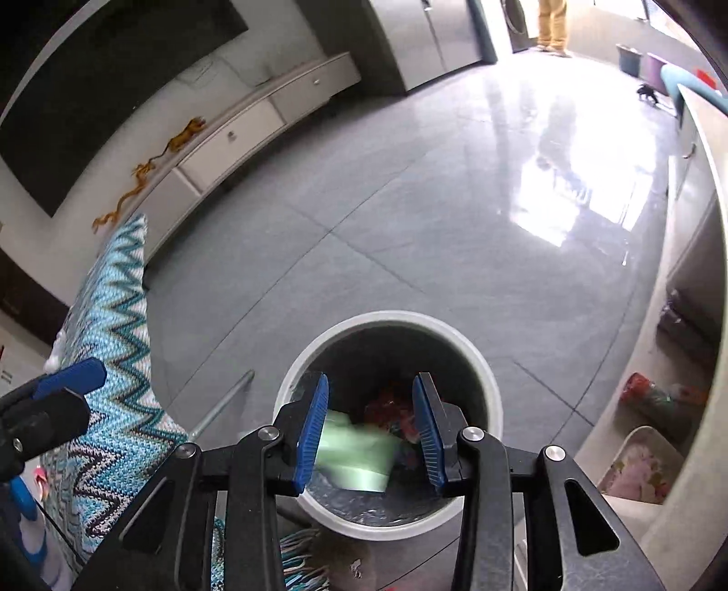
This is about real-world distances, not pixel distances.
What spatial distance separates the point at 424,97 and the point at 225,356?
5.062 feet

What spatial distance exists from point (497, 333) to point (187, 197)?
147.7cm

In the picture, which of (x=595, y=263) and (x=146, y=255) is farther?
(x=146, y=255)

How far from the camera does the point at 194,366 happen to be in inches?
30.04

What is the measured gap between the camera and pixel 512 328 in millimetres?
508

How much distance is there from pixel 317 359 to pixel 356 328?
0.060 m

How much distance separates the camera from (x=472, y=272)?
600 millimetres

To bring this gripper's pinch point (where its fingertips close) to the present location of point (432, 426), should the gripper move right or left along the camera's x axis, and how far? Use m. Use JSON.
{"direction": "right", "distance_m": 0.019}

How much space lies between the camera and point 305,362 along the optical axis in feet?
1.043

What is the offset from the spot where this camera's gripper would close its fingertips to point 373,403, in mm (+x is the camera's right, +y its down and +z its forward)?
(4, 110, 289)

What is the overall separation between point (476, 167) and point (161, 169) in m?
1.436

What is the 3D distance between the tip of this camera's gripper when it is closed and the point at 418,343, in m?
0.192

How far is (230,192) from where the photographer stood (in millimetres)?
1310

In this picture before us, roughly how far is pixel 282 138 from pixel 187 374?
139.5 cm

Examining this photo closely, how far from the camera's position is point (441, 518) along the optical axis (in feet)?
0.616

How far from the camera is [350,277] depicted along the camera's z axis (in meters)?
0.711

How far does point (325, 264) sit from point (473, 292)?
1.328 feet

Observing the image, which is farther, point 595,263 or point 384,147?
point 384,147

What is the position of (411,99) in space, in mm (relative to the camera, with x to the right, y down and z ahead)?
(224, -1138, 1201)

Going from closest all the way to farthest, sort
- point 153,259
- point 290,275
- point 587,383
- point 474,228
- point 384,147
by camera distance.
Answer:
point 587,383 → point 474,228 → point 290,275 → point 384,147 → point 153,259

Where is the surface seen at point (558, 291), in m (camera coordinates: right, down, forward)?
(0.403, -0.038, 0.503)

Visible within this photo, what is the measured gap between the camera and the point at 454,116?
984 millimetres

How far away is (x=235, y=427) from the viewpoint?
1.988ft

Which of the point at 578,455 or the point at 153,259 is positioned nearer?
the point at 578,455

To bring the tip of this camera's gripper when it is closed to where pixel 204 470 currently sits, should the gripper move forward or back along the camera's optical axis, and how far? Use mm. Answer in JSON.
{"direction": "back", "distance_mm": 72}

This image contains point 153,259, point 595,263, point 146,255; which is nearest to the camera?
point 595,263

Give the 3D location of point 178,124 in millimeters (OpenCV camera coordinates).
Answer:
(-1076, -1039, 1034)
